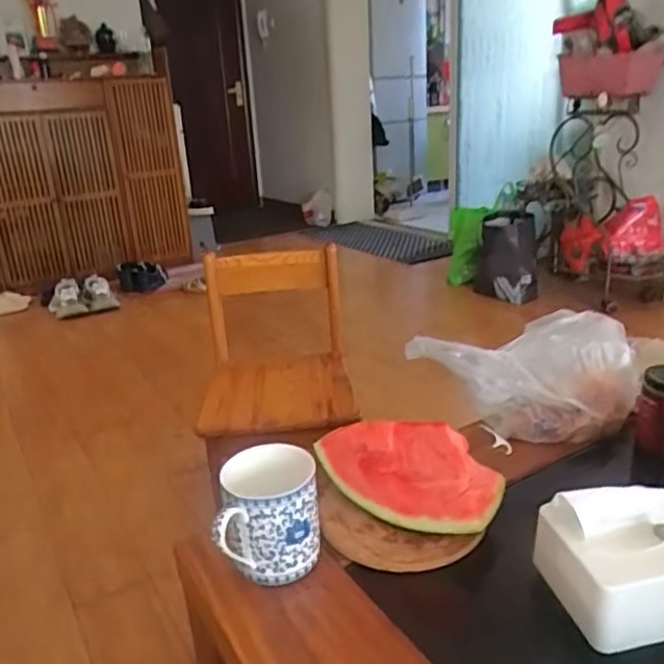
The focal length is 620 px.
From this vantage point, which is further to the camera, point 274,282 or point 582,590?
point 274,282

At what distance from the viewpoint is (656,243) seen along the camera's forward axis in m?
2.480

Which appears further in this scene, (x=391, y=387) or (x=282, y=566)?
(x=391, y=387)

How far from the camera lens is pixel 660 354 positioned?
0.886m

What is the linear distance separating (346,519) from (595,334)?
418 millimetres

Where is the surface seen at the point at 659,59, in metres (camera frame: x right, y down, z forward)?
(1.293, -1.075, 2.433)

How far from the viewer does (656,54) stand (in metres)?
2.420

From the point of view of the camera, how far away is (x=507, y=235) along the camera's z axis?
8.764 ft

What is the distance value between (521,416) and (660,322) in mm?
2057

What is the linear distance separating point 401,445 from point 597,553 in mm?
205

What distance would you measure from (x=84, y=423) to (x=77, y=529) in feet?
1.688

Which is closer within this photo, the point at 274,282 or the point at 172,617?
the point at 172,617

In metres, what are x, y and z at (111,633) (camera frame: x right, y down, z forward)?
(-0.391, 0.536, 1.095)

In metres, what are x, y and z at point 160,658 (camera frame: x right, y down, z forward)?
(-0.290, 0.552, 1.042)

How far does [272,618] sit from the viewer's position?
1.796ft

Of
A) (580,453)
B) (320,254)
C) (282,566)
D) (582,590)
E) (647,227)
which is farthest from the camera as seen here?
(647,227)

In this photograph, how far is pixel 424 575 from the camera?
59.9 centimetres

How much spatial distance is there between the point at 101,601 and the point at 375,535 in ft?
2.459

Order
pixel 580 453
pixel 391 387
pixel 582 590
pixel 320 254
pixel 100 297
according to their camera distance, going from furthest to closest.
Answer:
pixel 100 297
pixel 391 387
pixel 320 254
pixel 580 453
pixel 582 590

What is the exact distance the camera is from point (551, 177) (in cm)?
269.6

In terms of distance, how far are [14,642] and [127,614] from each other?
0.238 meters

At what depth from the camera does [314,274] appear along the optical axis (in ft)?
4.798

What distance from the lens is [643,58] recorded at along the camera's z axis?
2419 mm
